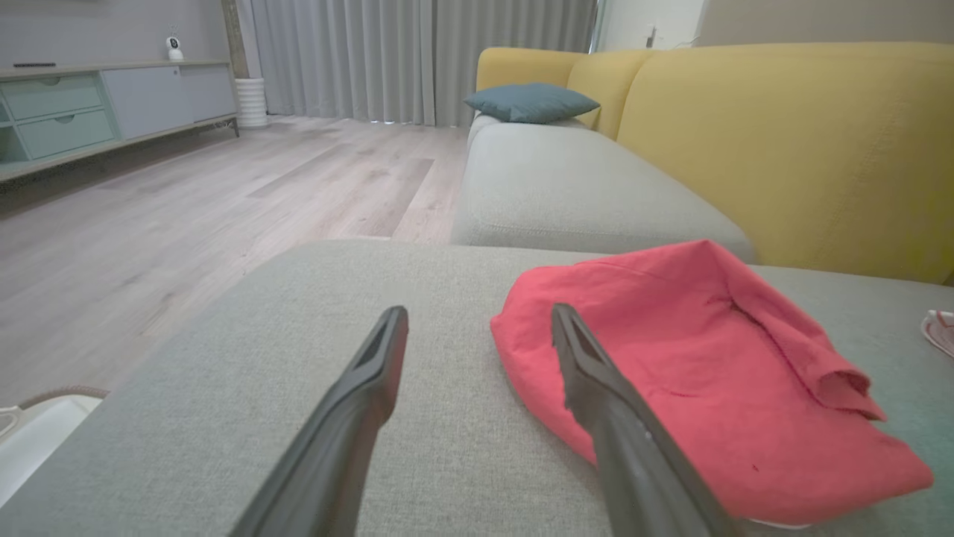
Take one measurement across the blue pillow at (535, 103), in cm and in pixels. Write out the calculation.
Physical span ~ 62.1 cm
Opposite edges: (466, 103), (598, 103)
Span in pixels = 598 - 466 = 132 px
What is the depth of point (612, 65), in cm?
163.9
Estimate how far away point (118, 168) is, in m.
1.840
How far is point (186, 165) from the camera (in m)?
1.936
